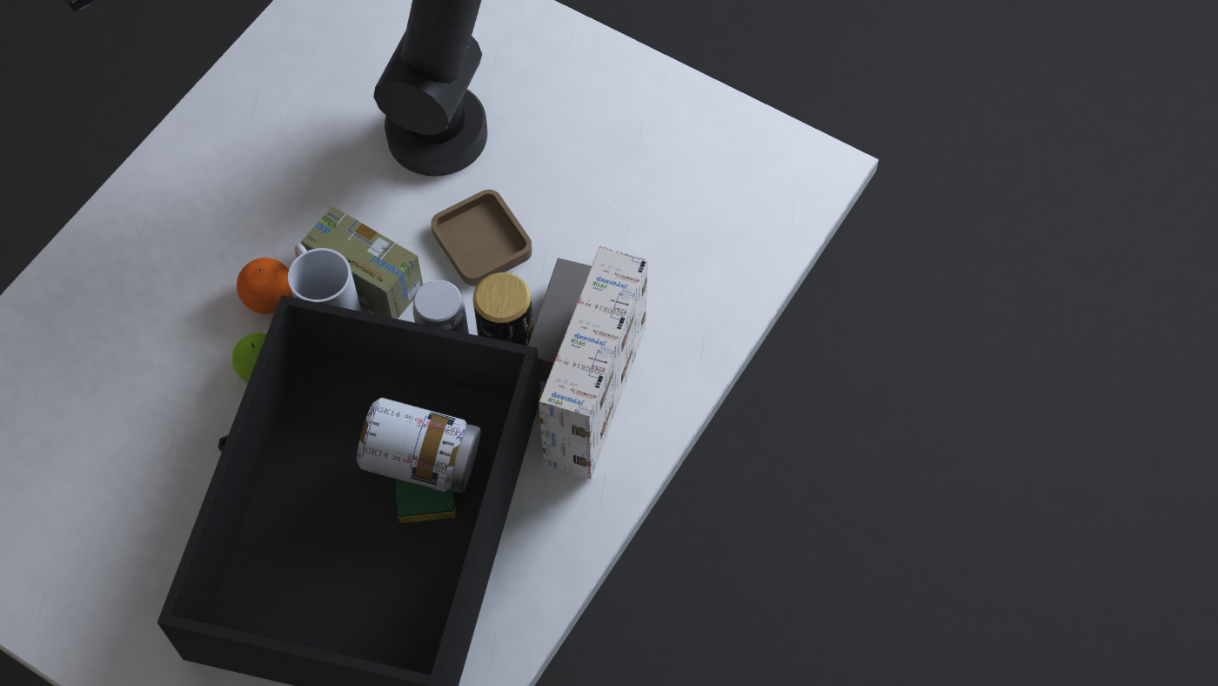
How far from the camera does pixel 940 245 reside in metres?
3.166

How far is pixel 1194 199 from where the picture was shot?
10.542 ft

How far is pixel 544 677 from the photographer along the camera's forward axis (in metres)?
2.766

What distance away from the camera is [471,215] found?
2.115 metres

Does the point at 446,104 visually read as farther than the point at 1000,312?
No

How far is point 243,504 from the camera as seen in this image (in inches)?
75.01

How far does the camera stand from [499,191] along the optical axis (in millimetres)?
2136

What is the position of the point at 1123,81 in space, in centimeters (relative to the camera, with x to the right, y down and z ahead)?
(101.8, -51.7, 334.8)

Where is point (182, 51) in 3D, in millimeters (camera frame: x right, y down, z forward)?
(-854, -583, 3388)

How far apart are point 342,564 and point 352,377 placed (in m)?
0.236

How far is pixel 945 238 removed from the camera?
10.410ft

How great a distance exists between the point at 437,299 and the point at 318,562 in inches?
12.81

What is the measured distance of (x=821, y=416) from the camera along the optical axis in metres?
2.994

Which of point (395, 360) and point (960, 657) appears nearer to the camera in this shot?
point (395, 360)

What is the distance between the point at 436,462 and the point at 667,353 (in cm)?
33.6

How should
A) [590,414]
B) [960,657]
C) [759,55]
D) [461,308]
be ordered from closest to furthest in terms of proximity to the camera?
[590,414]
[461,308]
[960,657]
[759,55]

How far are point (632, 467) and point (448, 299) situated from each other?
287mm
